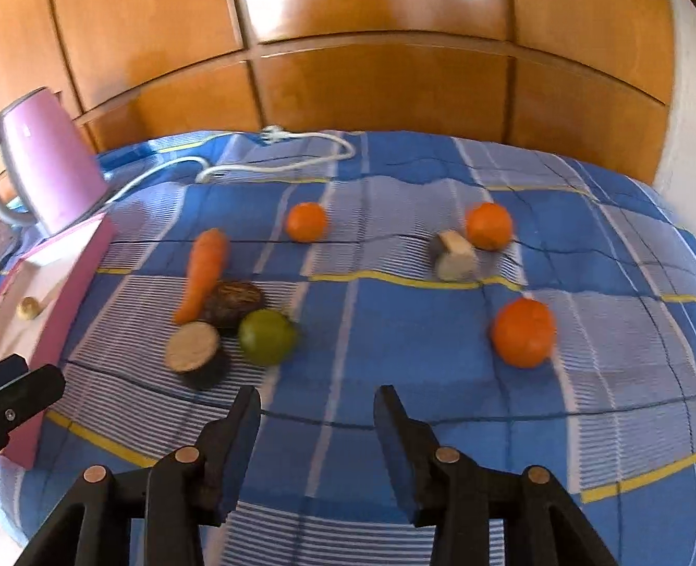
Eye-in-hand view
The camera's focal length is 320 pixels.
Q1. Camera-to-surface at x=528, y=418 range? Round it.
A1. 14 cm

Q2. Camera-to-surface at x=55, y=291 range? Round it.
A2. 24 cm

Q3. Camera-to-surface at x=342, y=288 range? Round it.
A3. 22 cm

Q4. Camera-to-surface at x=118, y=265 range? Round it.
A4. 26 cm

Q5. Camera-to-surface at x=257, y=452 range? Round it.
A5. 14 cm

Q6. Camera-to-surface at x=313, y=535 range? Round it.
A6. 11 cm

Q7. please estimate depth for the surface at x=231, y=447
Round it.
A7. 7 cm

